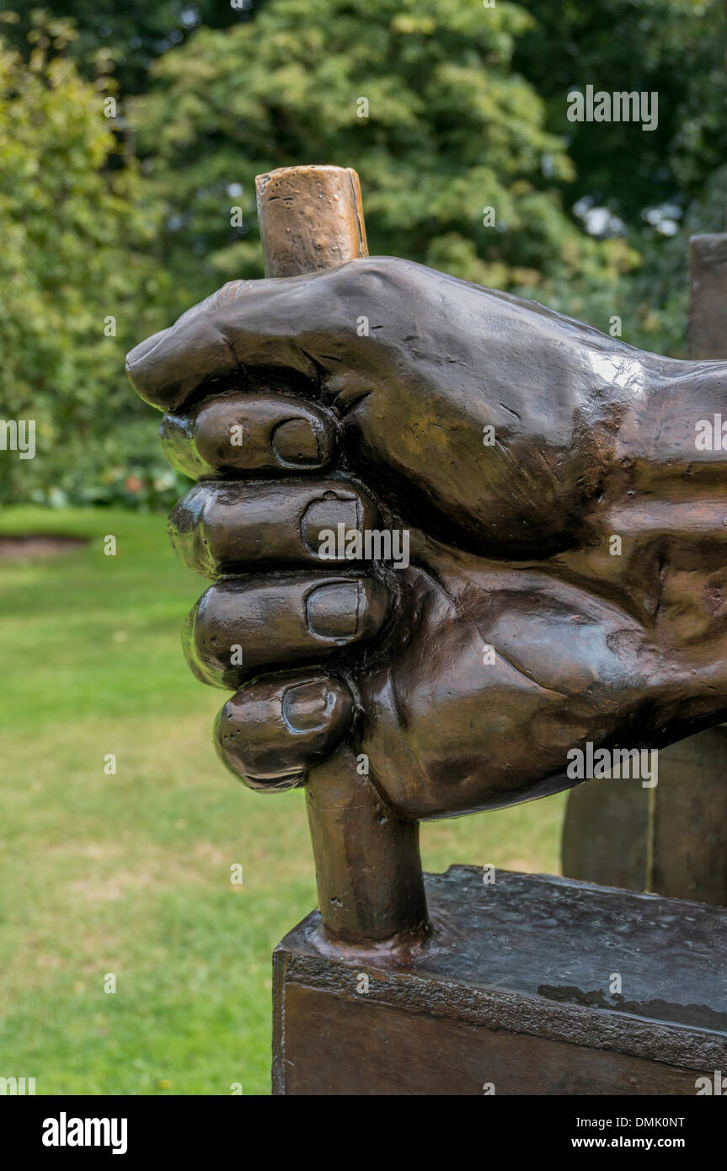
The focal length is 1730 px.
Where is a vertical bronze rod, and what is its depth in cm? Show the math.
Location: (337, 787)
Edge pixels: (302, 167), (372, 945)
Apparent size = sqrt((372 - 302)^2 + (945 - 167)^2) = 781 px
True size ≈ 27.0 cm
Depth = focal length * true size / apparent size = 1730 * 27.0 / 781 = 59.8 cm
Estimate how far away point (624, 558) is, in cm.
55.1
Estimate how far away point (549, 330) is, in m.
0.554
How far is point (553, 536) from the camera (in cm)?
55.7
